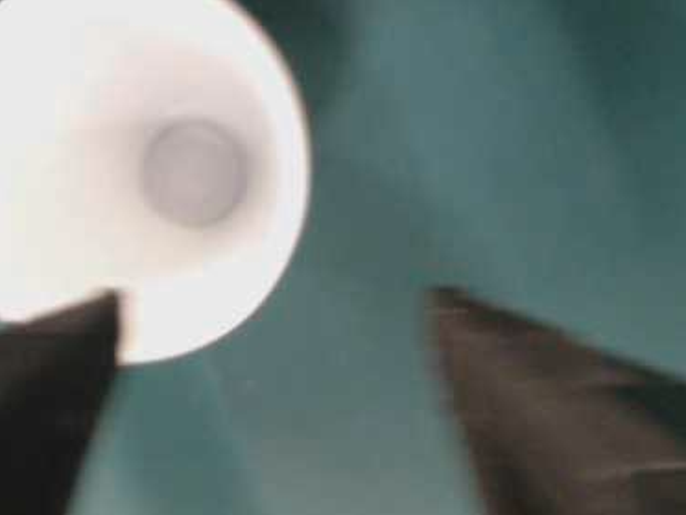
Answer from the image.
Query: distance from camera to point (113, 115) (inches)?
Result: about 11.6 in
Query: distance from camera to point (622, 347) (inches)?
Result: about 11.9 in
Query: distance from camera to point (299, 141) (inches)?
Result: about 9.5 in
